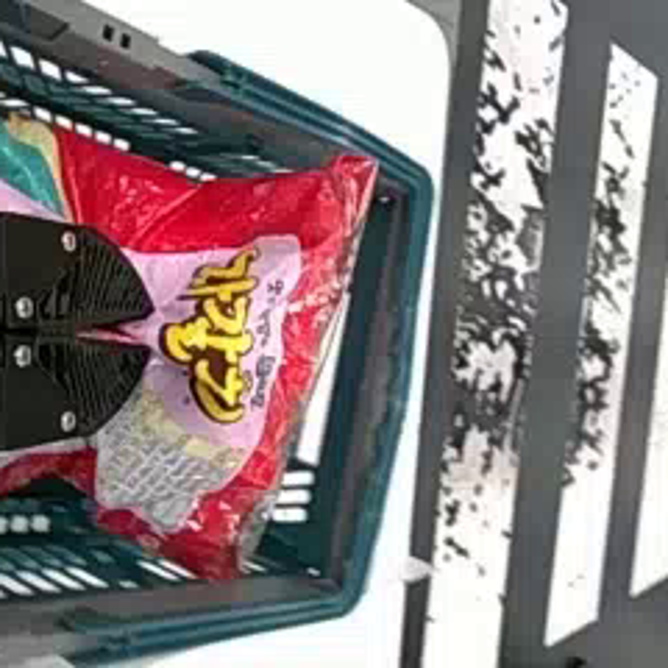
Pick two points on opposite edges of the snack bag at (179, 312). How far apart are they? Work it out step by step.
Real size ~ 15.6 cm
Edge pixels: (128, 535), (210, 183)
Size in pixels = sqrt((210 - 128)**2 + (535 - 183)**2) = 361 px
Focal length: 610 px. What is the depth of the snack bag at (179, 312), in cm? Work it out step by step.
Distance = focal length * real size / size in pixels = 610 * 15.6 / 361 = 26.4 cm
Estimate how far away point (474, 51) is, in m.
1.708
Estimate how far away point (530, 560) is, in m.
2.141
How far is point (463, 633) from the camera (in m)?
1.917
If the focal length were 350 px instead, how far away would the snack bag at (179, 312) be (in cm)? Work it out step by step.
Distance = focal length * real size / size in pixels = 350 * 15.6 / 361 = 15.1 cm
